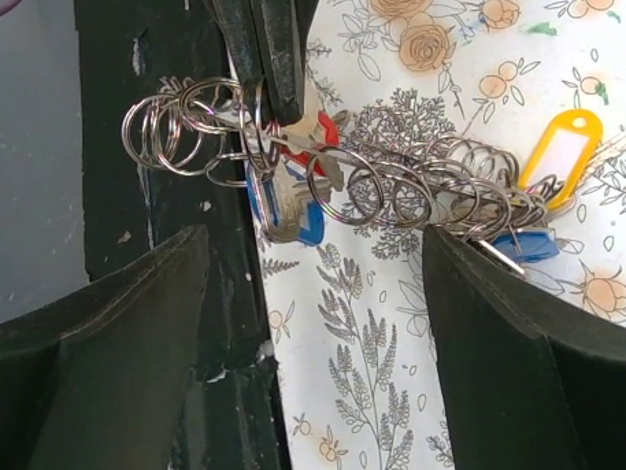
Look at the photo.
Robot, how far forward along the approach axis is the blue tag at (539, 245) from your fingertips? about 38 millimetres
What is the remaining forward travel for the fingers to reach the yellow tag at (571, 137)? about 79 millimetres
does the tool need to go right to center on the yellow tag at (571, 137)
(yes/no) yes
does the gripper need to shift right to line up with the blue tag at (539, 245)
(yes/no) yes
